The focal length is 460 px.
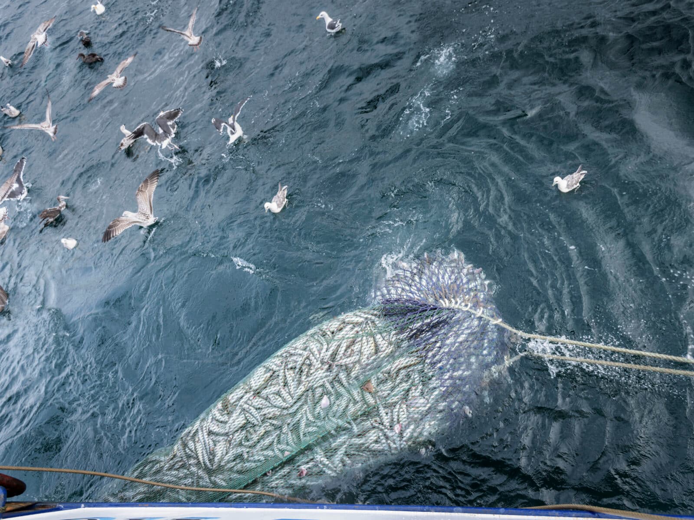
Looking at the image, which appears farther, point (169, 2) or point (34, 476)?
point (169, 2)

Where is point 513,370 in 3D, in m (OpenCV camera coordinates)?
(1.95, 1.29, 5.38)

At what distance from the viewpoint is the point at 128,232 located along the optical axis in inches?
396

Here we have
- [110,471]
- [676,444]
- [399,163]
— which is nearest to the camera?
[676,444]

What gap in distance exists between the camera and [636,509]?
433 cm

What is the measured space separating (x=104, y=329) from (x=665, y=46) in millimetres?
11130

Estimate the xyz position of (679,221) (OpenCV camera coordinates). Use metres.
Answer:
(4.40, -0.51, 6.09)

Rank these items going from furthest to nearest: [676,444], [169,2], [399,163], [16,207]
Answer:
[169,2] > [16,207] > [399,163] > [676,444]

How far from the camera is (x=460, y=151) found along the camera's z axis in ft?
26.6

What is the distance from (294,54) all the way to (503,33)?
513cm

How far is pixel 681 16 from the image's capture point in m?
8.55

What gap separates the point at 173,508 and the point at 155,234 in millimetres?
6617

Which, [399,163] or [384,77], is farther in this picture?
[384,77]

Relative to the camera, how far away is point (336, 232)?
8.00m

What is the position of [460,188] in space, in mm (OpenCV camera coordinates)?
(1868, -1175, 7570)

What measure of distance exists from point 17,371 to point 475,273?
328 inches

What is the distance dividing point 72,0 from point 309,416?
2074 cm

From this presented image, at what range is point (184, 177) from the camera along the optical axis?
1043 cm

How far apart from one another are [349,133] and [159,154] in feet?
16.4

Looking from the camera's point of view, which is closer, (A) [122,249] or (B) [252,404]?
(B) [252,404]

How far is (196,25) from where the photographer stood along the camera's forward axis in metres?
14.0

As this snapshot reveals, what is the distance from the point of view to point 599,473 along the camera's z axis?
459cm

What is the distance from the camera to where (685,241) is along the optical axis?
5902 millimetres
